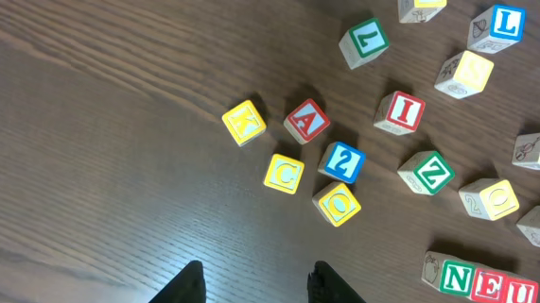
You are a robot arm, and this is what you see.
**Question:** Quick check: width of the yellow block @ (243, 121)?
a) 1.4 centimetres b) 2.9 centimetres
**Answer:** b) 2.9 centimetres

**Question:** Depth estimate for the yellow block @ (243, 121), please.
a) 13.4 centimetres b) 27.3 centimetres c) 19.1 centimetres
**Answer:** b) 27.3 centimetres

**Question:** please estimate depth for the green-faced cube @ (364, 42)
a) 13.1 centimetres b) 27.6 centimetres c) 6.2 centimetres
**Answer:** b) 27.6 centimetres

